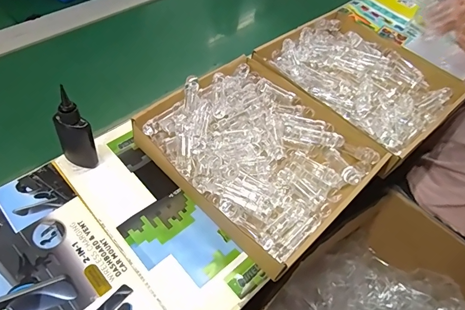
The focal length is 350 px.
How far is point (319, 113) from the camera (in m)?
0.52
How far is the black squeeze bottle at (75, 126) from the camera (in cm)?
49.6
